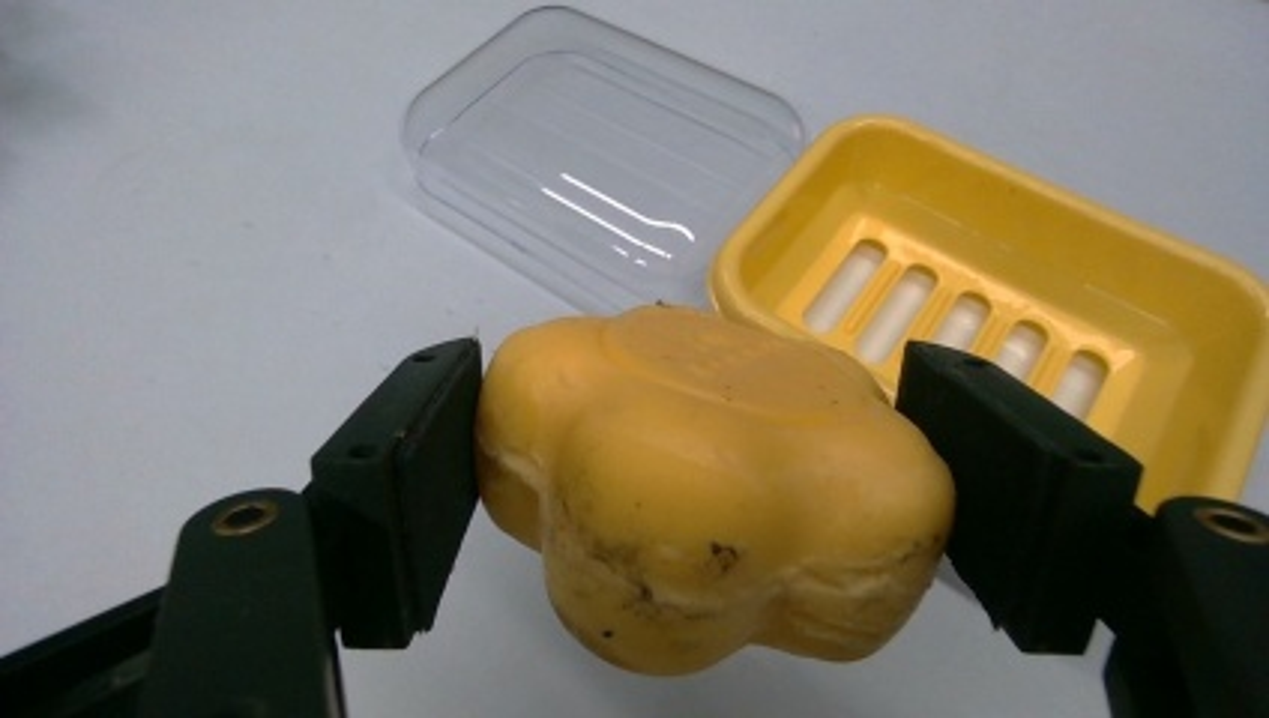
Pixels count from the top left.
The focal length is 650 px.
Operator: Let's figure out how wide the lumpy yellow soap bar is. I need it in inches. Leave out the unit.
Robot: 2.3
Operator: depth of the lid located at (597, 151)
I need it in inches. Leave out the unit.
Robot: 9.7
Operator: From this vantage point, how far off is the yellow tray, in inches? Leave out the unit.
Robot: 8.2
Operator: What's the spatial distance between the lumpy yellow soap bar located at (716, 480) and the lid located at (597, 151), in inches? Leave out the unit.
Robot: 8.0
